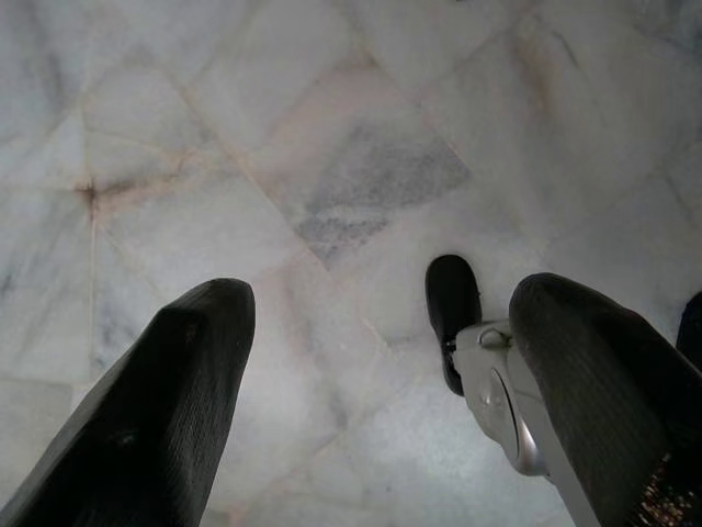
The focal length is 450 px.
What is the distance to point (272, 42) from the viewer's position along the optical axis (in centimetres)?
67.9

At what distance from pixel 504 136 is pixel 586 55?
163mm

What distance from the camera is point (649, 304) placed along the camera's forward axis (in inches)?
24.65

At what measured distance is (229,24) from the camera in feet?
2.255

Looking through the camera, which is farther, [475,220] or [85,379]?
[85,379]

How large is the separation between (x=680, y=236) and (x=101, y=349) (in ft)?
2.968

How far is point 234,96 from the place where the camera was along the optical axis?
0.688m

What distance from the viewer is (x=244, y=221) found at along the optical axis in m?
0.691

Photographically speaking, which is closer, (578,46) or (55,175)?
(578,46)

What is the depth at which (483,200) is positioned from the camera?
648 mm

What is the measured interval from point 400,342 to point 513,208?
0.844 ft

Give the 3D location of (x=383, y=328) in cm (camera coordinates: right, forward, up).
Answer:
(4.5, 66.8, -9.8)

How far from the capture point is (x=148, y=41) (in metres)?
0.706

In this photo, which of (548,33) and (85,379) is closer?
(548,33)

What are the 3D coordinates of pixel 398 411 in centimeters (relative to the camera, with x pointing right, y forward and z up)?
(6.8, 66.7, -22.3)

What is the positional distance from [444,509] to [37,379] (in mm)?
702

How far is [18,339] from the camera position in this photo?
75.4 centimetres

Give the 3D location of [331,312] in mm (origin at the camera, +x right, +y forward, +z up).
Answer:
(-33, 678, -75)

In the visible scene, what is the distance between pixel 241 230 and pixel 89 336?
1.049 ft

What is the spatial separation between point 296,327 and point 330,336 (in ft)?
0.179

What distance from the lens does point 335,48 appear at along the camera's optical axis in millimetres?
669
